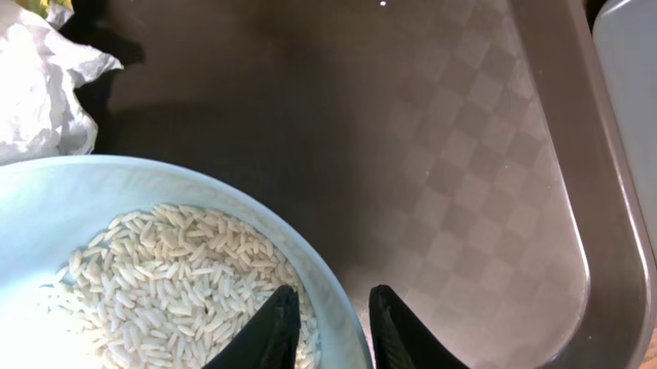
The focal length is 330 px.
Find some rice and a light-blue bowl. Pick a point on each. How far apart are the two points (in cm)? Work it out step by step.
Rice: at (179, 272), depth: about 10.4 cm
Light-blue bowl: at (65, 194), depth: about 9.2 cm
Gap across the image: about 3.6 cm
Depth gap = 10.4 - 9.2 = 1.2 cm
Distance = sqrt(gap across the image^2 + depth gap^2) = sqrt(3.6^2 + 1.2^2) = 3.8 cm
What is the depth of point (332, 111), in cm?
12.2
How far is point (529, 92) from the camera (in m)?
0.13
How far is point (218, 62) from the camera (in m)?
0.12
